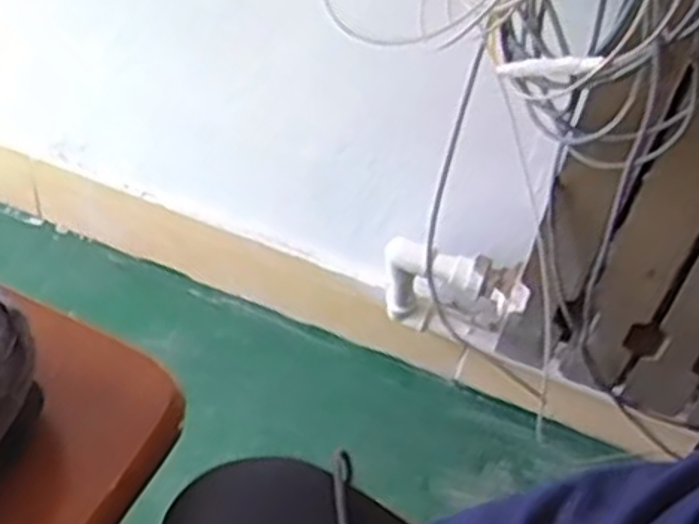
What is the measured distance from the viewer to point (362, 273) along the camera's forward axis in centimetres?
116.1

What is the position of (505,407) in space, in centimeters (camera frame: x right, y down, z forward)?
(18.5, 17.5, 114.8)

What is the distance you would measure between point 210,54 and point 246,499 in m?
0.579

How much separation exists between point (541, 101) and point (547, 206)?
4.49 inches

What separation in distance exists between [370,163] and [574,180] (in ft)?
1.035

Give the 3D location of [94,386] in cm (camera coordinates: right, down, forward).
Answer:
(-18.1, 8.8, 66.0)

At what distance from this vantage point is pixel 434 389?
3.806 ft

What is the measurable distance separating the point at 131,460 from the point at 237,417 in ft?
1.715

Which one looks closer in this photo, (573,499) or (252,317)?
(573,499)

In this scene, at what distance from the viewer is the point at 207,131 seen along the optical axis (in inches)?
43.31

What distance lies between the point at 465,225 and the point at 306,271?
0.746 feet

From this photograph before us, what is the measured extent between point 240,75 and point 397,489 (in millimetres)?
499

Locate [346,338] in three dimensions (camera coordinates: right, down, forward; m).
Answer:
(-0.006, 0.098, 1.200)

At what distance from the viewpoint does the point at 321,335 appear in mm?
1205

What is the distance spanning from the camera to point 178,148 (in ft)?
3.708

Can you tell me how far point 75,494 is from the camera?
61.3cm

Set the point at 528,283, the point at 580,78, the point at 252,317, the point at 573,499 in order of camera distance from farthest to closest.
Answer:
the point at 252,317
the point at 528,283
the point at 580,78
the point at 573,499

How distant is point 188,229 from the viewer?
3.924 ft

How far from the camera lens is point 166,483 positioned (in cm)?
106.1

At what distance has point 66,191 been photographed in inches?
48.36

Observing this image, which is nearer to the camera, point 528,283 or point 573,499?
point 573,499

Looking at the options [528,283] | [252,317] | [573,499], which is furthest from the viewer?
[252,317]
